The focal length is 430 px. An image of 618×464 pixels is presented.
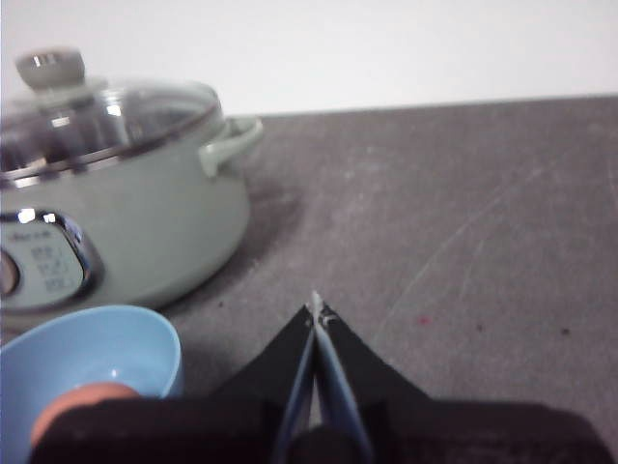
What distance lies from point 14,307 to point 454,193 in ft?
1.308

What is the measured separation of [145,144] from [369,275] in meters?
0.198

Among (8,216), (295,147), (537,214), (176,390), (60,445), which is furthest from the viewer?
(295,147)

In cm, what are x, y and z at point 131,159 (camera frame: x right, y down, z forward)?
(-12.0, -4.6, 28.3)

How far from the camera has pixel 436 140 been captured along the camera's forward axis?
598mm

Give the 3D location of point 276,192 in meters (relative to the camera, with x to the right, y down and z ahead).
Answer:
(-0.048, -0.045, 0.522)

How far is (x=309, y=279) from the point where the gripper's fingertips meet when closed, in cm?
23.6

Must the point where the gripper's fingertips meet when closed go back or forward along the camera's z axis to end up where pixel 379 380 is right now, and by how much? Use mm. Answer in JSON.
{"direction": "back", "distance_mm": 48}

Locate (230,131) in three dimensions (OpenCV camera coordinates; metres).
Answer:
(-0.072, -0.082, 0.363)

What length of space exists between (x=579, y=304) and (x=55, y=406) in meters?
0.336

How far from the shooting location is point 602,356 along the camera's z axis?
267 millimetres

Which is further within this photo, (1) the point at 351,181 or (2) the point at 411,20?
(2) the point at 411,20

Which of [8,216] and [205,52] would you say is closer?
[8,216]

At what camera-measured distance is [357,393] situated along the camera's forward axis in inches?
3.20

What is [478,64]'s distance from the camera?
69.5 cm

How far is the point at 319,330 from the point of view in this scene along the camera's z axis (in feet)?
0.361

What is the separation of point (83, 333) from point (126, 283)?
0.043 meters

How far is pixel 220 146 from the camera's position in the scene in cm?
32.3

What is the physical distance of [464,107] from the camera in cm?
70.5

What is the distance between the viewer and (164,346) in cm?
26.4

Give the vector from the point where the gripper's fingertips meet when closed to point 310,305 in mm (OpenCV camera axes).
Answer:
(-2, -4, -7)

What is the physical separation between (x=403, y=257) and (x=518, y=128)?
0.340 meters

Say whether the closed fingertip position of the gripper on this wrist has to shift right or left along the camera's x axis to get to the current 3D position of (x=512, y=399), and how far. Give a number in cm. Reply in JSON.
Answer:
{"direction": "right", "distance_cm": 11.1}

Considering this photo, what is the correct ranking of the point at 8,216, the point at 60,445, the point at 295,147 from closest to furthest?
the point at 60,445
the point at 8,216
the point at 295,147

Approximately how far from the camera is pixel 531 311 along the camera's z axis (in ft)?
1.003

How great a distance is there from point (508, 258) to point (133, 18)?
73.6 cm

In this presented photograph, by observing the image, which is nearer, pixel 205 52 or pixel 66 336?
pixel 66 336
